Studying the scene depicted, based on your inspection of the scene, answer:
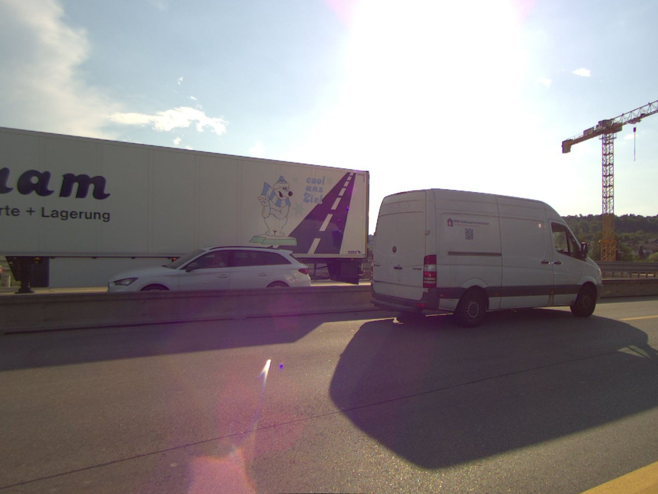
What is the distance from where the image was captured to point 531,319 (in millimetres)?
8542

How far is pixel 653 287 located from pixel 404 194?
44.9 ft

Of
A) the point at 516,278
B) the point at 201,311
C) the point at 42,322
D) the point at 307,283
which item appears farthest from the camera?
the point at 307,283

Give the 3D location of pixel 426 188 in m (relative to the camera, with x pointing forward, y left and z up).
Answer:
(7.51, -1.80, 1.04)

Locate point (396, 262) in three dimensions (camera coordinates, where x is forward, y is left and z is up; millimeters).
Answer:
(7253, -1211, -274)

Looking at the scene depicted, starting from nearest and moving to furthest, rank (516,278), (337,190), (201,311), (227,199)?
(201,311) < (516,278) < (227,199) < (337,190)

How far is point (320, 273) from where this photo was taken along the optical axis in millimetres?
10096

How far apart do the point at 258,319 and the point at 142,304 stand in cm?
215

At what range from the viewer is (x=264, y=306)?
841 centimetres

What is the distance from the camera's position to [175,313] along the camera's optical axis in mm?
7582

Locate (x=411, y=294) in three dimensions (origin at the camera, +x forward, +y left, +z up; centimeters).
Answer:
(719, -147, -81)

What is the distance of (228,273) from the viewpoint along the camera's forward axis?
9.01 metres

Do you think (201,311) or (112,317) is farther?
(201,311)

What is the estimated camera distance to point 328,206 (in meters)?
13.3

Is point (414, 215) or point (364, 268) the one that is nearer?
point (414, 215)

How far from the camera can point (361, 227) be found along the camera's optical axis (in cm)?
805

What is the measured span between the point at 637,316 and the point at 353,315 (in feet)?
21.0

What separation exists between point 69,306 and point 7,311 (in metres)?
0.85

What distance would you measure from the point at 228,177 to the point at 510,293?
7.99 m

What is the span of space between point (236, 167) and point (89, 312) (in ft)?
19.9

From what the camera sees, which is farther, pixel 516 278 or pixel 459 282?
pixel 516 278

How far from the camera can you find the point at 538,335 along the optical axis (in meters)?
6.90

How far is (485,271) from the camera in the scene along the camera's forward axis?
26.3ft
